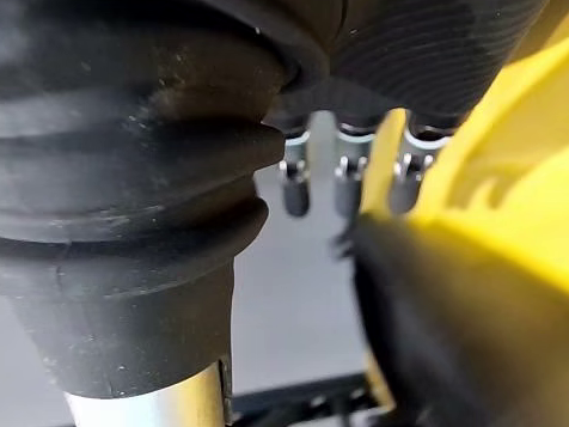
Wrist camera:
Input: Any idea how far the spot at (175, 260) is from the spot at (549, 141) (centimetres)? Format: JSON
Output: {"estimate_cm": 15.6}
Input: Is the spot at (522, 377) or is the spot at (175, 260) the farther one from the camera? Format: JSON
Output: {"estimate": "spot at (522, 377)"}
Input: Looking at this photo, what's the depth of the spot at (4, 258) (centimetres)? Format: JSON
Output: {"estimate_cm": 5.2}
